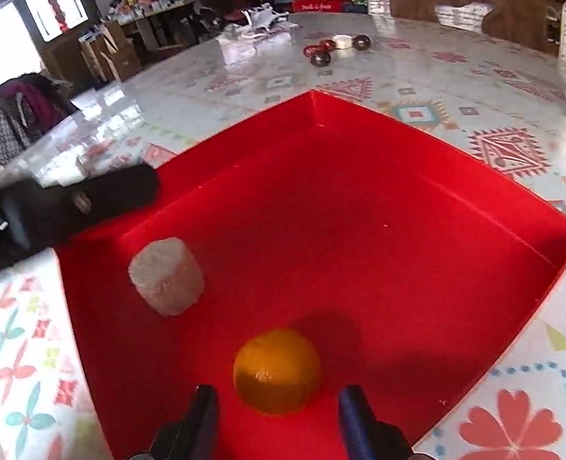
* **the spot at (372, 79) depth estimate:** 378 millimeters.
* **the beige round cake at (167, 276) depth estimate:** 170 millimeters.
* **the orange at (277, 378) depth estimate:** 121 millimeters.
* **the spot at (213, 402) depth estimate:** 98 millimeters.
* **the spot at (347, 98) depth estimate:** 347 millimeters.
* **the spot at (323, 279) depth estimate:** 184 millimeters.
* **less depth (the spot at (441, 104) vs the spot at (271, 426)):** The spot at (271, 426).
